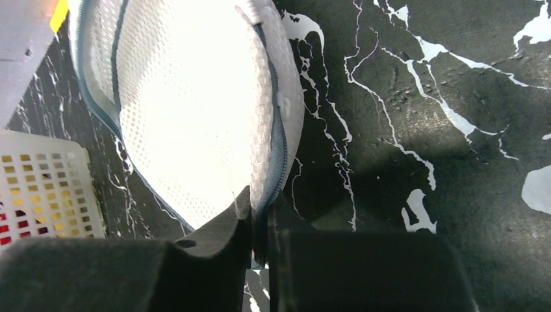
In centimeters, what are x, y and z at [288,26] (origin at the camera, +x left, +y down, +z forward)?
(-0.7, -7.3, 15.5)

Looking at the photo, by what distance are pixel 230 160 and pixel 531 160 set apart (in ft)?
0.436

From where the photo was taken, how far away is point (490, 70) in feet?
0.350

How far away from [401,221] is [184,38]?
14.7 cm

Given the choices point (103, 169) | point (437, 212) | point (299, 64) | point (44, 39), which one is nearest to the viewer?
point (437, 212)

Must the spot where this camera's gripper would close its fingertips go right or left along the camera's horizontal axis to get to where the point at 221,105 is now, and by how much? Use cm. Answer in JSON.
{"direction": "left", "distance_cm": 2.2}

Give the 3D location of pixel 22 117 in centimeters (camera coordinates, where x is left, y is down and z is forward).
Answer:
(42.5, -7.0, 46.7)

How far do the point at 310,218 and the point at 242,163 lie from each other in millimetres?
51

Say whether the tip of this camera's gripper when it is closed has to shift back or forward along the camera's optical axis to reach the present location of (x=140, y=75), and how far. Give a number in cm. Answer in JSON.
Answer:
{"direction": "forward", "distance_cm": 3.4}

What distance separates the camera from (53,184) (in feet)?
0.935

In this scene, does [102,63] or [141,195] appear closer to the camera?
[102,63]

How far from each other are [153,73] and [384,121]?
14.1cm

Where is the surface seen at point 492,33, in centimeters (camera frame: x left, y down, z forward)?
(-8.2, -4.7, 10.5)

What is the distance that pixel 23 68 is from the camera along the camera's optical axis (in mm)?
432

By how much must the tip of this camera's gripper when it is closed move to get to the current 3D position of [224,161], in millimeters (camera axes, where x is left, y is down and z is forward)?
(22, -16, 14)

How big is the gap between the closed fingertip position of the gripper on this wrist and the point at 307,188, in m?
0.028

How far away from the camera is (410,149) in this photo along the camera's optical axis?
127 millimetres

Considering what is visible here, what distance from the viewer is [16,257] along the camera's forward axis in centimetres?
3.2

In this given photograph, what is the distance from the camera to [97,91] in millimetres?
193

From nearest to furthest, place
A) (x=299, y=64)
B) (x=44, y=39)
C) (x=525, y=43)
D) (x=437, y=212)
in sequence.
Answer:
(x=525, y=43) < (x=437, y=212) < (x=299, y=64) < (x=44, y=39)

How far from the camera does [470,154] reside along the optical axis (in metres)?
0.114

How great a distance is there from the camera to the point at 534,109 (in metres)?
0.101

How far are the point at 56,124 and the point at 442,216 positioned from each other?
45.9 cm

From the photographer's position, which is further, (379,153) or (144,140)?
(144,140)

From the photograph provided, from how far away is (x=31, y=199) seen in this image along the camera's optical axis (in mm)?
263

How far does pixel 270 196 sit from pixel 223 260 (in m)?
0.056
